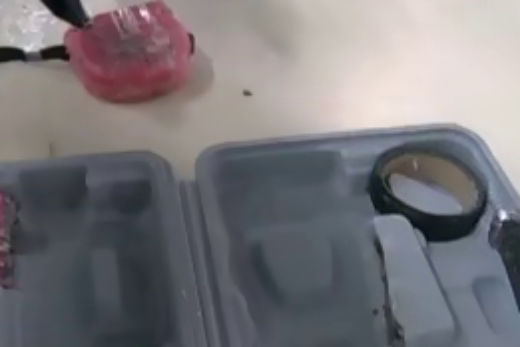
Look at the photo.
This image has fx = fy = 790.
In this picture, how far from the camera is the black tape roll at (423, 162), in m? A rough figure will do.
0.32 meters
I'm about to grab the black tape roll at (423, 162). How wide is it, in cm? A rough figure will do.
4 centimeters
